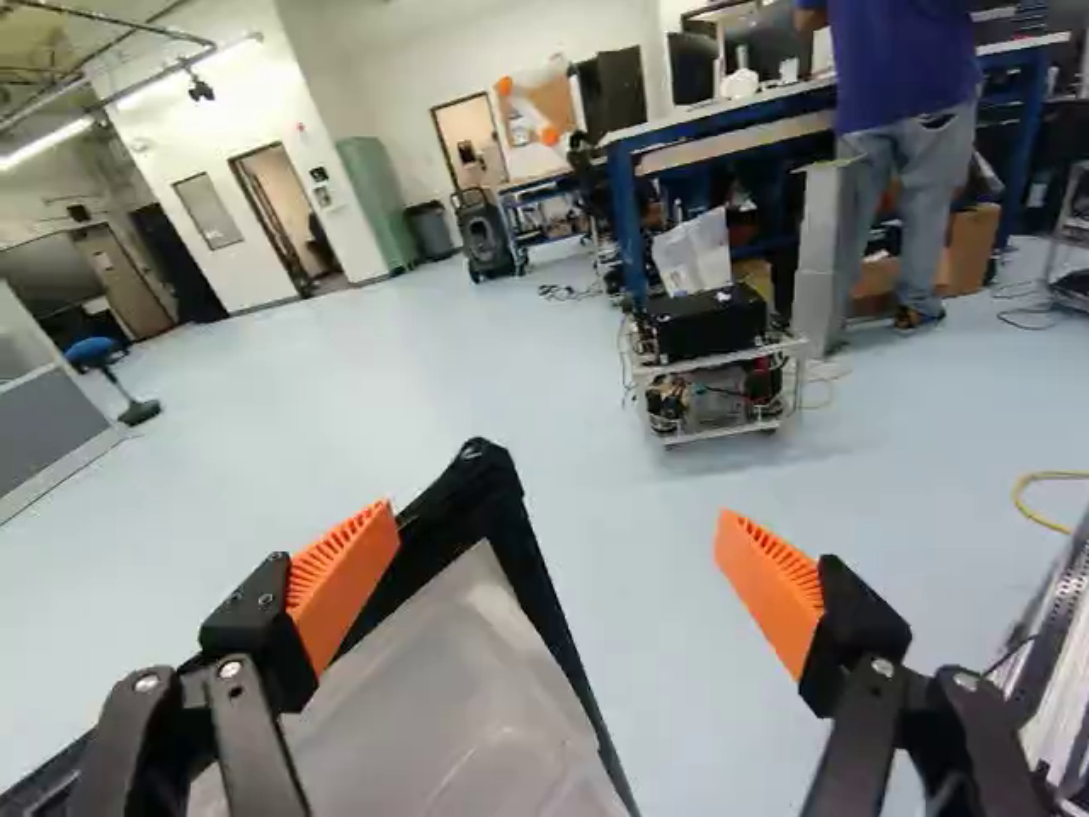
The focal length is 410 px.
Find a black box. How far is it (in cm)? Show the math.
Pixel: (720, 322)
Edges: (649, 333), (766, 312)
Size in pixels = sqrt((766 - 649)**2 + (333 - 312)**2) = 119 px
Real size ~ 34.0 cm
Depth = focal length * real size / size in pixels = 410 * 34.0 / 119 = 117.1 cm
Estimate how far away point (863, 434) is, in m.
1.334
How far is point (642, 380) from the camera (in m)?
1.306
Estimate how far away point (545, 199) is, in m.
4.569
